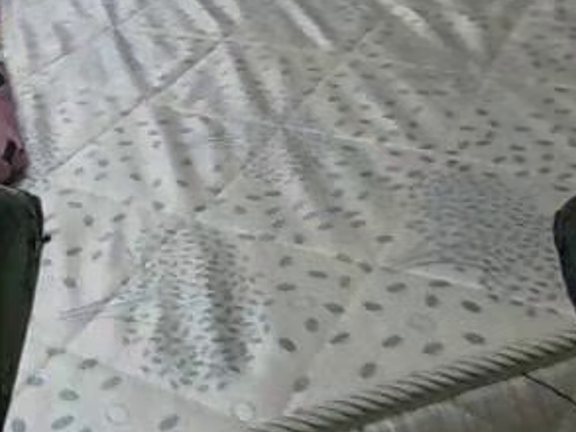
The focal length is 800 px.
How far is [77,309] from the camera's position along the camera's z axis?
348mm

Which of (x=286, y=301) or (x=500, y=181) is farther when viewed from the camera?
(x=500, y=181)

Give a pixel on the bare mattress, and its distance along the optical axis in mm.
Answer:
(398,85), 505 mm

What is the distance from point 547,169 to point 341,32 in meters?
0.208

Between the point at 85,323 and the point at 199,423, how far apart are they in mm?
75

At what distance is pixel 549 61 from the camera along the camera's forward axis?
52.1cm

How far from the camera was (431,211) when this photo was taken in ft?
1.303

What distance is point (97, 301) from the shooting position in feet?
1.151

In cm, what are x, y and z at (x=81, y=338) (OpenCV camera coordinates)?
(-8.6, 5.1, 33.4)

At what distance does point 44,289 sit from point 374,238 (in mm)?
154

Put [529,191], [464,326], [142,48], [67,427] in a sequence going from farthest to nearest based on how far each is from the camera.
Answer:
[142,48], [529,191], [464,326], [67,427]

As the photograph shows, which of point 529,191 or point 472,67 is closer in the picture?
point 529,191

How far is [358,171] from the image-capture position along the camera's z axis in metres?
0.427

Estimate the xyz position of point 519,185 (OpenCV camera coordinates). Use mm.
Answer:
(117, -16, 412)

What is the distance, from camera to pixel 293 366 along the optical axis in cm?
32.1

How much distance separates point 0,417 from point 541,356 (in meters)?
0.267

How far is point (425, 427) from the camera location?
0.305 metres

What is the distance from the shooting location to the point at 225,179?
0.427 metres
